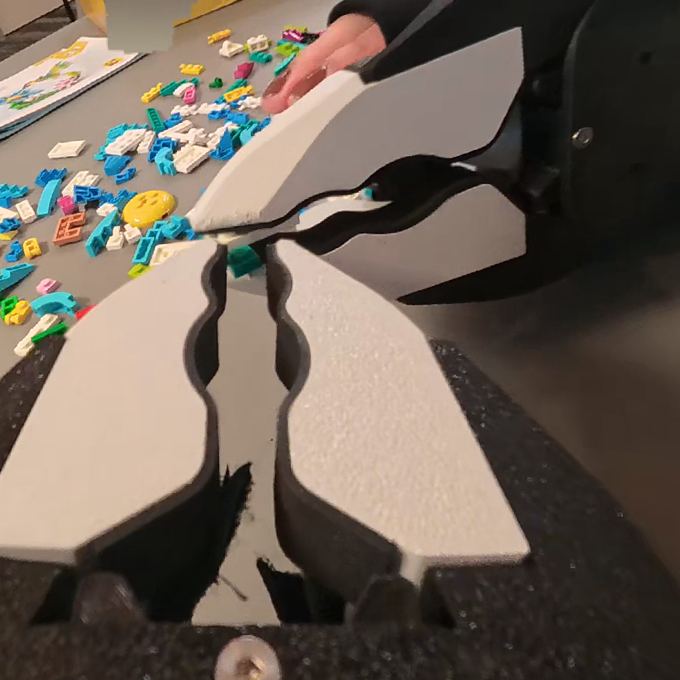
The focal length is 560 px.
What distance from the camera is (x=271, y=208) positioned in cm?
13.5

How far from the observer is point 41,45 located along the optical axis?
57.8 cm

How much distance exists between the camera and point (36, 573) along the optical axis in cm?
5.9

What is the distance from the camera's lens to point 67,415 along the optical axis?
0.247 ft

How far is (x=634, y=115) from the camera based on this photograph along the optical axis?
0.158m

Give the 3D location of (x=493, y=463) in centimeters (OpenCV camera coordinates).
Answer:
(1.9, 1.5, 8.1)

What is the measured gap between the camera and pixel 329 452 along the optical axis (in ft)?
0.255

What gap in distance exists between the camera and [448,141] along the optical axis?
14.5 centimetres

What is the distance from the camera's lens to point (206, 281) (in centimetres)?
10.7

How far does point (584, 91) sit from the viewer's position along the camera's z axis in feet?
0.487
